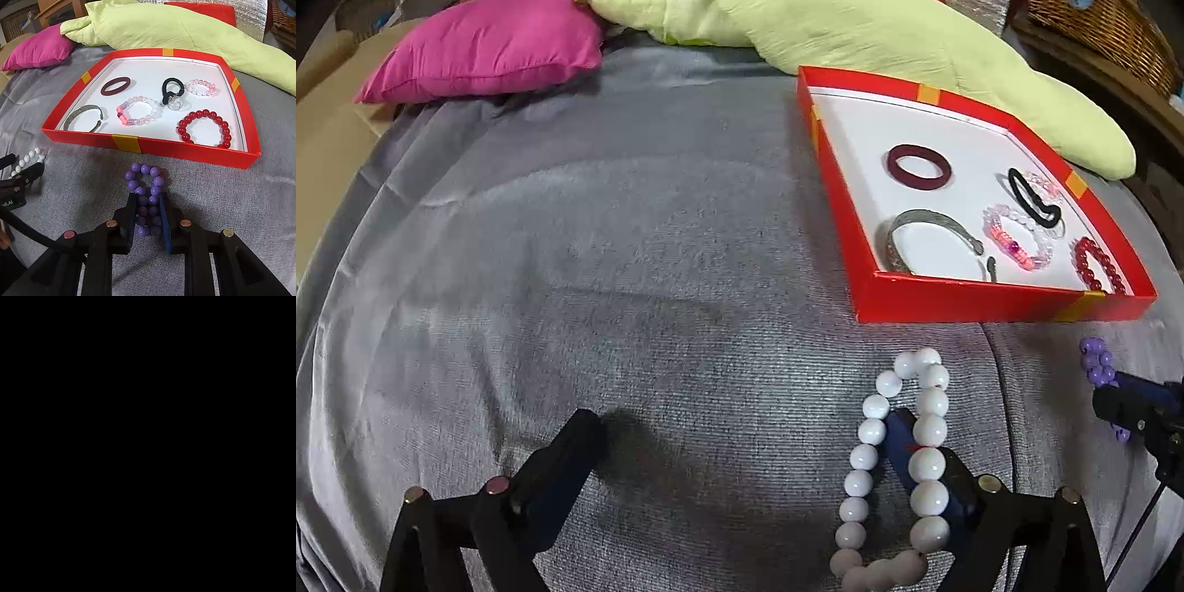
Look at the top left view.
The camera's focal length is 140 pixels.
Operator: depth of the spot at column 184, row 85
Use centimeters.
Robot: 20.5 cm
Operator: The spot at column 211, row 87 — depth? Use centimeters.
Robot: 19.1 cm
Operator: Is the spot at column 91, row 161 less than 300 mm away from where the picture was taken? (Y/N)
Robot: Y
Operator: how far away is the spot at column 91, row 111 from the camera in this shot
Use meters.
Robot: 0.195 m
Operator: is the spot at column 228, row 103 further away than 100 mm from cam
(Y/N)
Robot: Y
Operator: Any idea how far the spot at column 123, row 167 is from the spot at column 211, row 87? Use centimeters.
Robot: 17.9 cm
